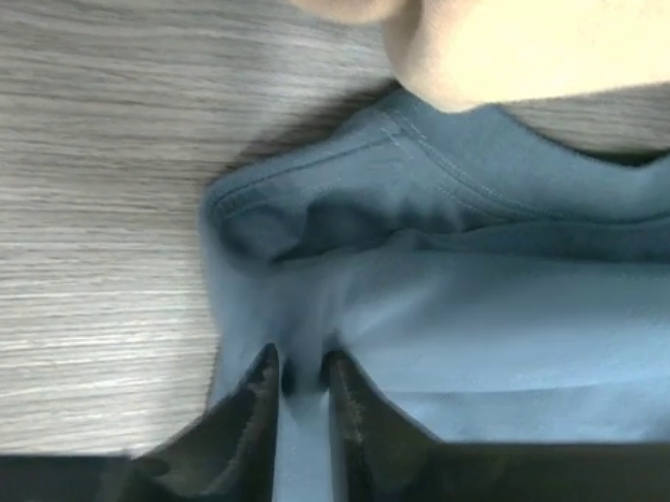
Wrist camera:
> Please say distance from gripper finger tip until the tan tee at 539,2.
9.8 centimetres.
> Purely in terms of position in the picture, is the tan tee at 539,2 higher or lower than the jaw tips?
Higher.
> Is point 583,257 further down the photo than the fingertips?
No.
